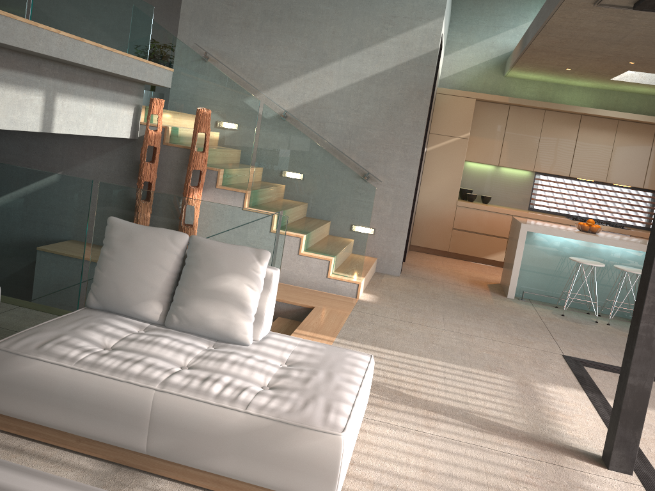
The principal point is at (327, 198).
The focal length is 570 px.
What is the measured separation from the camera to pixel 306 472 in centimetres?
216

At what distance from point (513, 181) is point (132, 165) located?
5.97m

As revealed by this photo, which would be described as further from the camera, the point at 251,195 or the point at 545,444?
the point at 251,195

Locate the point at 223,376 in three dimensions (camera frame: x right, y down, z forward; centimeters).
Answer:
(-45, 77, 244)

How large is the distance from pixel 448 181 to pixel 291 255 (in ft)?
12.6

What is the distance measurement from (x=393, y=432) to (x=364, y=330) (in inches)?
63.8

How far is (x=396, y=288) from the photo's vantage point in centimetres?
627

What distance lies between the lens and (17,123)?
4.23 m

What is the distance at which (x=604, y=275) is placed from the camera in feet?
21.7

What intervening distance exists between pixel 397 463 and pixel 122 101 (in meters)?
4.28

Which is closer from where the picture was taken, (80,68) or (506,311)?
(80,68)

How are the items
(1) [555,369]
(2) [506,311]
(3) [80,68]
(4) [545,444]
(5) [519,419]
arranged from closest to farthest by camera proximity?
(4) [545,444] → (5) [519,419] → (1) [555,369] → (3) [80,68] → (2) [506,311]

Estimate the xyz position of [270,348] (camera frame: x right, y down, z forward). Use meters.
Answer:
(-0.29, 0.77, 2.90)

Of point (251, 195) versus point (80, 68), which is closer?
point (80, 68)

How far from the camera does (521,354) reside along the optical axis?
4671 mm

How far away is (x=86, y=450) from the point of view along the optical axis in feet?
7.85

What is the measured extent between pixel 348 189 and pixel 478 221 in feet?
12.2

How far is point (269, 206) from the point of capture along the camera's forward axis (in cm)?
579

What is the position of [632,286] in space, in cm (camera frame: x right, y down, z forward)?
(331, 96, 613)

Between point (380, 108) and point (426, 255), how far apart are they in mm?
2877

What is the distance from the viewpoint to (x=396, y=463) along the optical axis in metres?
2.73

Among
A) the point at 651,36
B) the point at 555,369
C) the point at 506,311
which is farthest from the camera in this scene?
the point at 506,311

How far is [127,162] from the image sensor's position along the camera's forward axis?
19.6 ft
